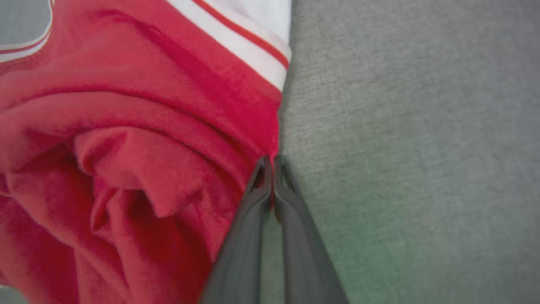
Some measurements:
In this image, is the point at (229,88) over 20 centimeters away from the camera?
No.

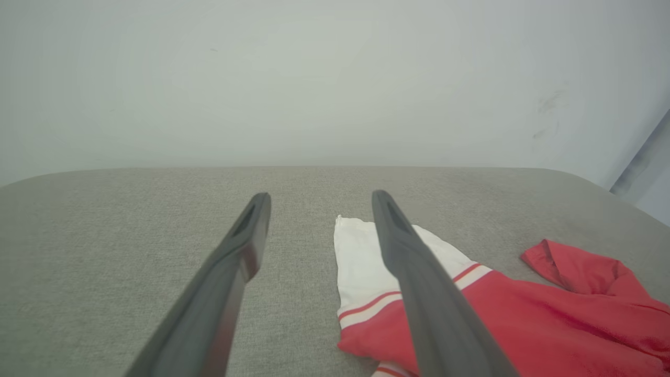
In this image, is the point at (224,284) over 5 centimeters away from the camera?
Yes.

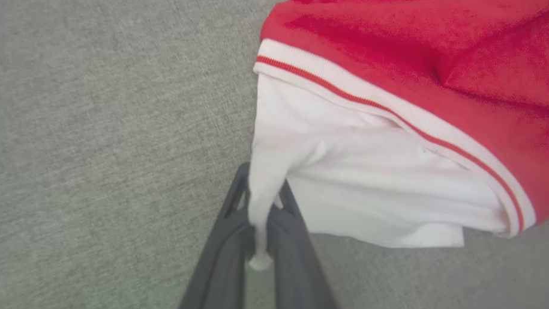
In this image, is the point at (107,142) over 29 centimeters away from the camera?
No.

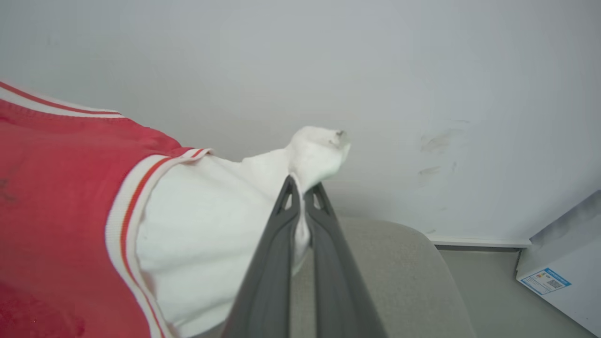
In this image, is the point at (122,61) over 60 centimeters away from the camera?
No.

